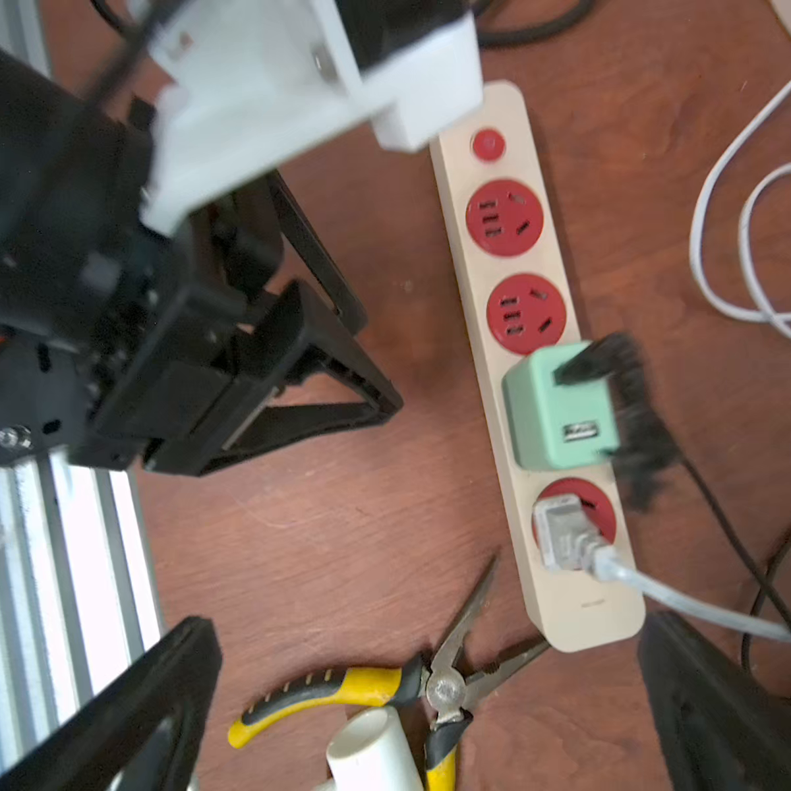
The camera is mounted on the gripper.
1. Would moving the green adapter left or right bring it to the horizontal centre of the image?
Left
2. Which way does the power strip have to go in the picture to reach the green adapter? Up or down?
Down
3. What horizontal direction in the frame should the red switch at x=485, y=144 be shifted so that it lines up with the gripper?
Left
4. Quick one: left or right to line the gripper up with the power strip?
Right
